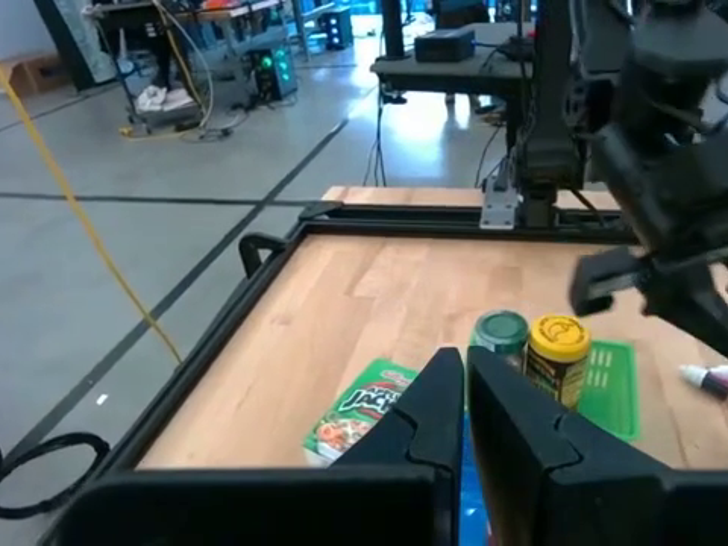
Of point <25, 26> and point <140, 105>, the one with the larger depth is point <25, 26>.
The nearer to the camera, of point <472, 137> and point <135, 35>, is point <472, 137>.
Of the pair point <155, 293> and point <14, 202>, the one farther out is point <14, 202>.
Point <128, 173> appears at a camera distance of 3.74 meters.
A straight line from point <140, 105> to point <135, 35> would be 0.60 meters long.
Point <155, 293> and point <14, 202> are 1.92 meters apart.
